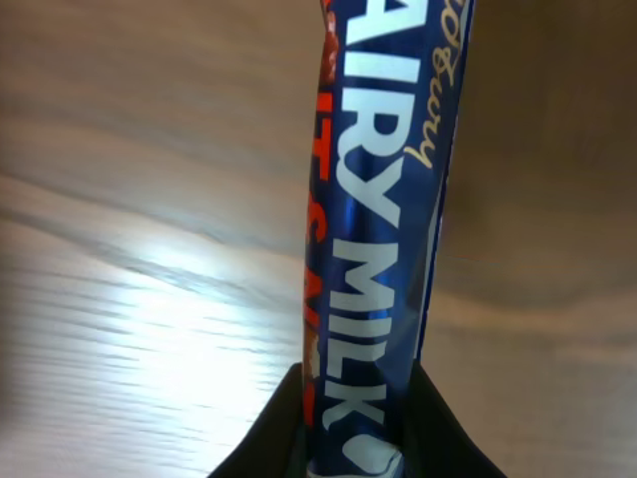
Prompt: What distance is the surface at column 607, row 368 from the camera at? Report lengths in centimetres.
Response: approximately 15.5 cm

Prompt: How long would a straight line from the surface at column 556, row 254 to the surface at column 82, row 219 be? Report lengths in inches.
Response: approximately 6.8 in

